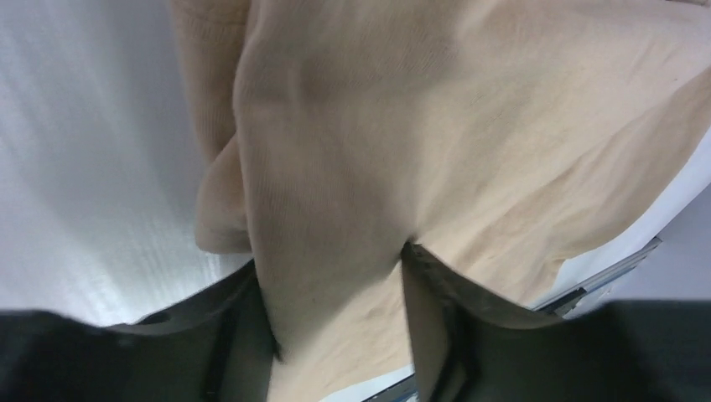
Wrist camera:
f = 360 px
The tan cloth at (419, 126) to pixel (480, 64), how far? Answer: My estimate is 2.5 centimeters.
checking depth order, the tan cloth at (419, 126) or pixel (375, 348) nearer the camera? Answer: The tan cloth at (419, 126) is the nearer one.
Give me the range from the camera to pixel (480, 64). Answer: Its depth is about 10.8 centimeters.
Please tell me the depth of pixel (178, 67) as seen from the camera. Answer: About 8.5 centimeters.
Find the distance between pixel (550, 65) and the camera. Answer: Close to 12.2 centimeters.
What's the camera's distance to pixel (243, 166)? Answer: That's 9.2 centimeters.
